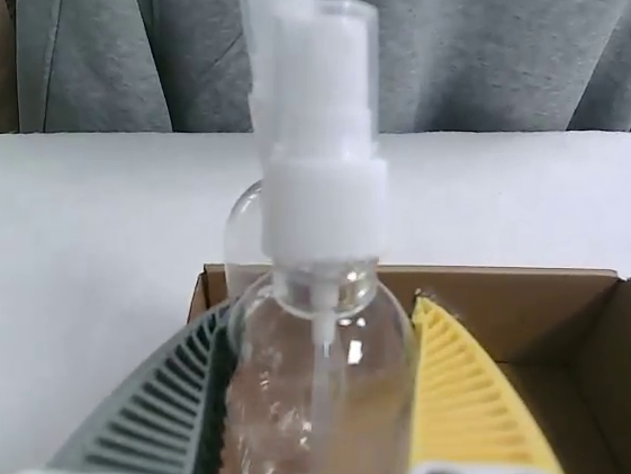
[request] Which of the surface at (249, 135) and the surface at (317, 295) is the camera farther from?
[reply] the surface at (249, 135)
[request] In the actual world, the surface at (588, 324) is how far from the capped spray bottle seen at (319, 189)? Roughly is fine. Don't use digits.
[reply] one hundred seventy-one millimetres
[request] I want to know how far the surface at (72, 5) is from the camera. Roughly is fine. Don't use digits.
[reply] three hundred sixty millimetres
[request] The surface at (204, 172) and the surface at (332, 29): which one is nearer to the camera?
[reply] the surface at (332, 29)
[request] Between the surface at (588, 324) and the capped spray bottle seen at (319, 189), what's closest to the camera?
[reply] the capped spray bottle seen at (319, 189)
